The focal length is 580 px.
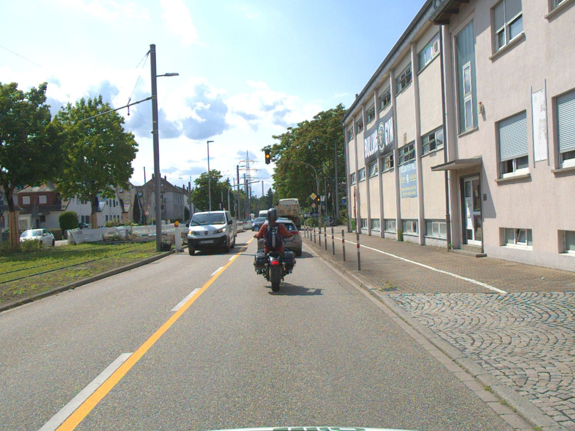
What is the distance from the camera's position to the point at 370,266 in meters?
16.0

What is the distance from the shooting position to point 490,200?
16363 millimetres

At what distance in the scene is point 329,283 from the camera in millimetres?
13216

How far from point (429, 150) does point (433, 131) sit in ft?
2.81

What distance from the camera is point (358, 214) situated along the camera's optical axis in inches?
1607

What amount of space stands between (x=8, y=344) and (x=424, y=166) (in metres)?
18.4

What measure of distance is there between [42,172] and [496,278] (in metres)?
29.9

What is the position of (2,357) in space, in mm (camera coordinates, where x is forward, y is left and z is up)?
(6806, 3333, -1584)

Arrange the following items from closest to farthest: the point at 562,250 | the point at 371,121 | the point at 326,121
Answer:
the point at 562,250 → the point at 371,121 → the point at 326,121

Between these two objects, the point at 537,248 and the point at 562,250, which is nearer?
the point at 562,250

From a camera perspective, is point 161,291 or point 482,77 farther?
point 482,77

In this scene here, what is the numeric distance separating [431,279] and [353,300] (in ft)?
8.38

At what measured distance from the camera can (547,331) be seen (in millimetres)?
7051

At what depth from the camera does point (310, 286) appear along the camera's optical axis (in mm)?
12822

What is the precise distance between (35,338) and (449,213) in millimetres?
14629

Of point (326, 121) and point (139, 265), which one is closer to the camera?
point (139, 265)

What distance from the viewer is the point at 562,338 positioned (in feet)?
21.6

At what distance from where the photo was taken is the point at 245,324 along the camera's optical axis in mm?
8234

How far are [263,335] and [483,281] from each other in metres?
5.75

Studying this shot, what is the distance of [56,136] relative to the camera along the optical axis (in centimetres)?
3385

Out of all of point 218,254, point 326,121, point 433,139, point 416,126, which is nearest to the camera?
point 433,139

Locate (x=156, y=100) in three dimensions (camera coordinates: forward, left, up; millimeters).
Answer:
(29647, 6709, 5597)

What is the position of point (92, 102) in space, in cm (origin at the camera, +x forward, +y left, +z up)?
(5016, 1683, 932)
